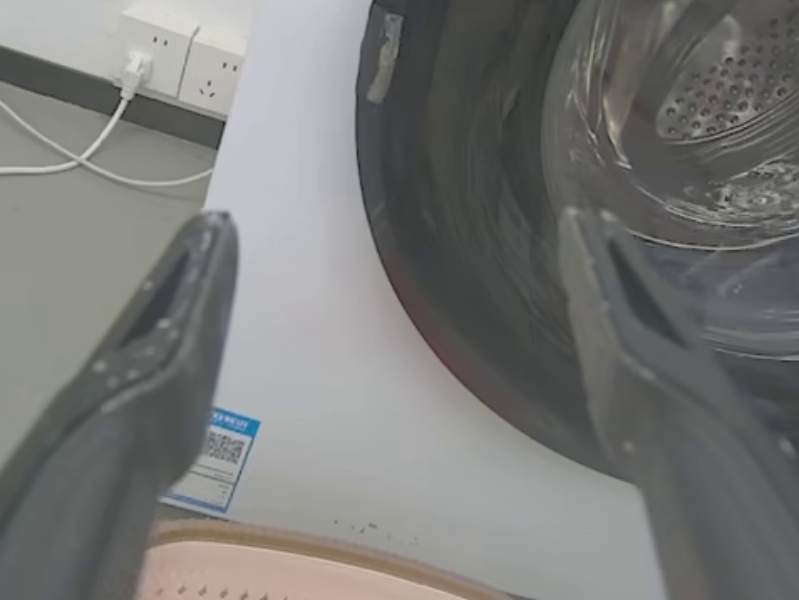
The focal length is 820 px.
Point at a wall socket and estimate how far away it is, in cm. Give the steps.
Pixel: (216, 46)
Endpoints: (199, 110), (225, 32)
Size in pixels = sqrt((225 - 199)**2 + (110 - 32)**2) = 82 px
Real size ~ 12.2 cm
Distance from the camera = focal length * real size / size in pixels = 820 * 12.2 / 82 = 122.0 cm
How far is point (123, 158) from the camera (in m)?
1.133
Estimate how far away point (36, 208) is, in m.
0.995
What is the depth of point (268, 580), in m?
0.521
